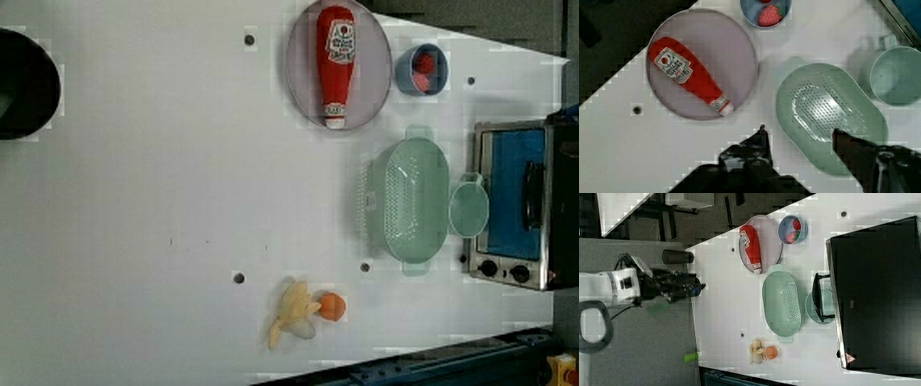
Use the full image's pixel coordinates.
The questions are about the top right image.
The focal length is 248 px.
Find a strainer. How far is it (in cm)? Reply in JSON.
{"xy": [828, 116], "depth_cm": 56.4}
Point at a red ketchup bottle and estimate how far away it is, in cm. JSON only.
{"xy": [689, 76], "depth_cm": 50.6}
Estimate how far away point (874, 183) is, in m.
0.124
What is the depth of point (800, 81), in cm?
55.3
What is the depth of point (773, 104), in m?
0.581
